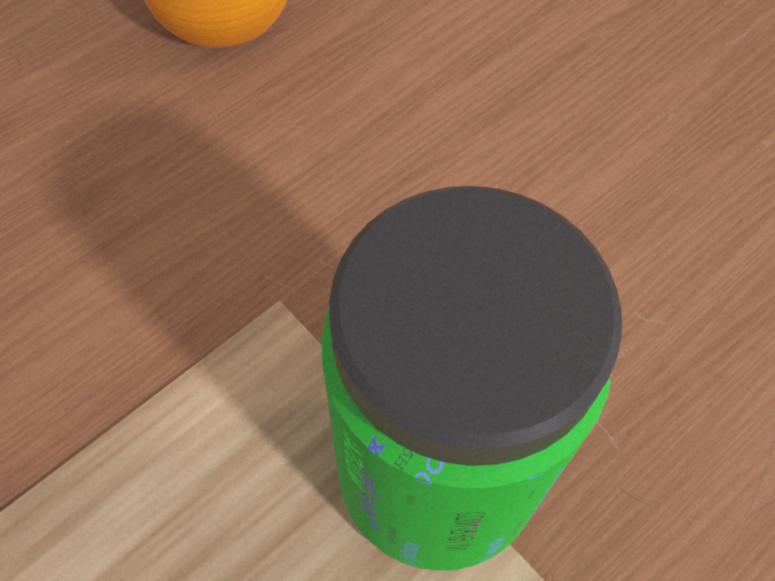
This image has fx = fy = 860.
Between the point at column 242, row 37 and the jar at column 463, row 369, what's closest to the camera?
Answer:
jar at column 463, row 369
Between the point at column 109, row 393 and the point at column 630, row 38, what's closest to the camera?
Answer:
point at column 109, row 393
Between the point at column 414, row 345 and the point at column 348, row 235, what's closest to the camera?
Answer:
point at column 414, row 345
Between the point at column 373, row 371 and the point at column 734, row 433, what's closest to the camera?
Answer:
point at column 373, row 371
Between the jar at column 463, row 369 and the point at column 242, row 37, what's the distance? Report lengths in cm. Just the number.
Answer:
22.0
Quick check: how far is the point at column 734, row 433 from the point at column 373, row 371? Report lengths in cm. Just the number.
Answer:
17.0
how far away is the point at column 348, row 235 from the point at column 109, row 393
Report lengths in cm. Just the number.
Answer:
9.9
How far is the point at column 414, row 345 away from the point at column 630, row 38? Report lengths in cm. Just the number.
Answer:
24.9
